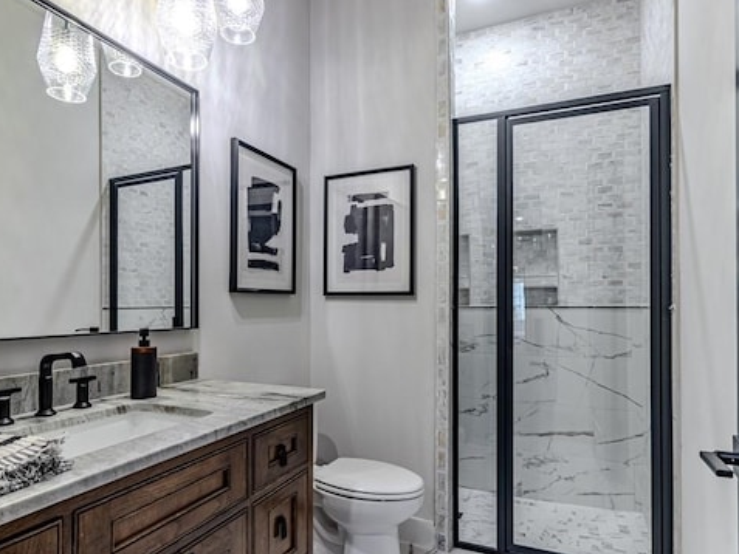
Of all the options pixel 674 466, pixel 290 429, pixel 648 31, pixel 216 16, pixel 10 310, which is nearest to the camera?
pixel 10 310

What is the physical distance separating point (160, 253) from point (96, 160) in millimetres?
362

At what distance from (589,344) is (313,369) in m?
1.32

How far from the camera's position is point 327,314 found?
2.69 meters

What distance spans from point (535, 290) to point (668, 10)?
1251 mm

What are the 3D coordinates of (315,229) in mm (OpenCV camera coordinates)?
(-288, -245, 2721)

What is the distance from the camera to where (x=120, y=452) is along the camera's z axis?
91 centimetres

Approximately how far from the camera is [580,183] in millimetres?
2470

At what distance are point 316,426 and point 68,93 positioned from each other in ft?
6.18

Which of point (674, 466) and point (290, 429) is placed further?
point (674, 466)

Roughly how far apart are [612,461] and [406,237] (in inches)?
53.4

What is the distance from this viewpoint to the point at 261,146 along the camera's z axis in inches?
91.7

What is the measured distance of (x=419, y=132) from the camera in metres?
2.54

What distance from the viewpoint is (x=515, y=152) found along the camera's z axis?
2.51 meters

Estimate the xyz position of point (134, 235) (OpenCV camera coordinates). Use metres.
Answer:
(-0.75, -0.13, 1.61)

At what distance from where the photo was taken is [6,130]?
1.24 meters

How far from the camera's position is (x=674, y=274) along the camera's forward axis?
216cm

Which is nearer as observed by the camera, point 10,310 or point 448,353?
point 10,310

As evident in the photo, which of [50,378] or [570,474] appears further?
[570,474]

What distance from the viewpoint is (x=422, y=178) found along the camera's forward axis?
2539 millimetres

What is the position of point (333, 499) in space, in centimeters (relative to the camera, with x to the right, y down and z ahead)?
(-14, 87, 202)

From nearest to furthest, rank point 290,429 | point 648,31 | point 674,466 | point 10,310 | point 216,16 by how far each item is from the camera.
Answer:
point 10,310 → point 290,429 → point 216,16 → point 674,466 → point 648,31

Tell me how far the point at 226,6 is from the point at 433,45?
1106 millimetres
